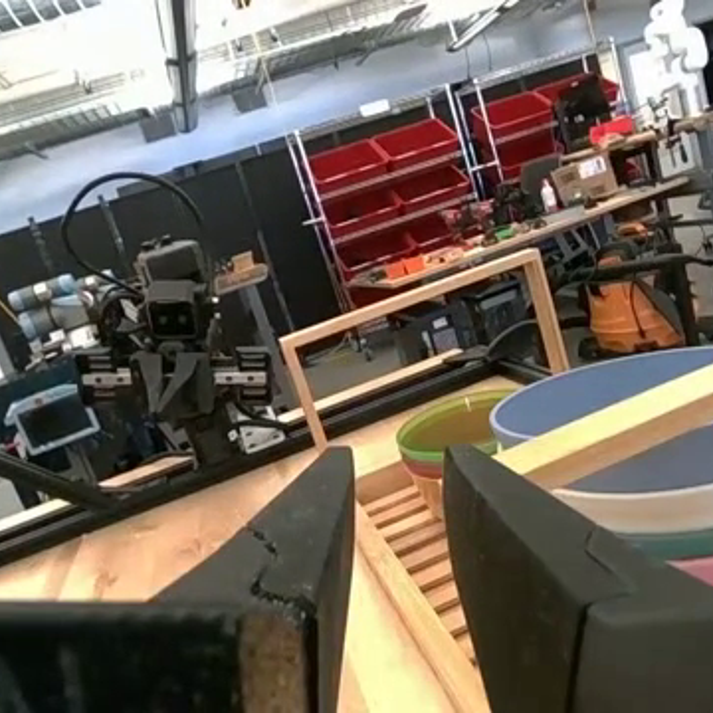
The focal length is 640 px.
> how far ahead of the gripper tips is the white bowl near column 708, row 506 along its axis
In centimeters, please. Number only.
12.4
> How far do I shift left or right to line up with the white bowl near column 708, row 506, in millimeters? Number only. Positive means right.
140
